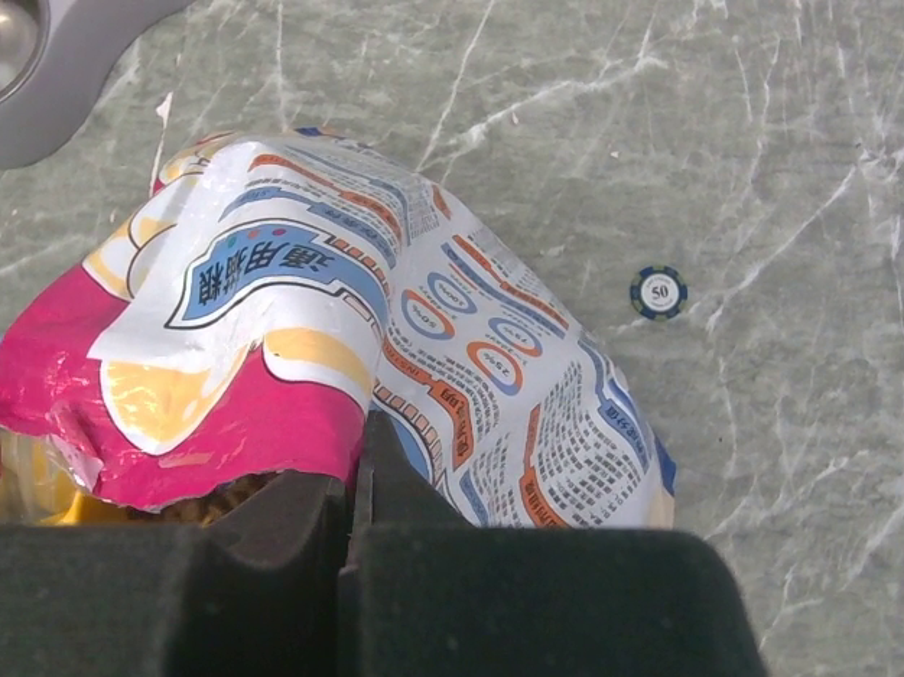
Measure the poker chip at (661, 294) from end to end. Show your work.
Actual span ≈ 4.0 cm
Edge pixels: (635, 277), (682, 308)
Apparent span = sqrt((682 - 635)^2 + (308 - 277)^2) = 56 px
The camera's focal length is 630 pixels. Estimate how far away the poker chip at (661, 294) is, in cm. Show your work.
Depth = focal length * actual span / apparent span = 630 * 4.0 / 56 = 45.0 cm
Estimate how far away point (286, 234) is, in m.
0.166
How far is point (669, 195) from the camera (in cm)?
45.3
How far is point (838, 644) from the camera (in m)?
0.425
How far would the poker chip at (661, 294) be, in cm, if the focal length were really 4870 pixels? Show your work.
Depth = focal length * actual span / apparent span = 4870 * 4.0 / 56 = 347.9 cm
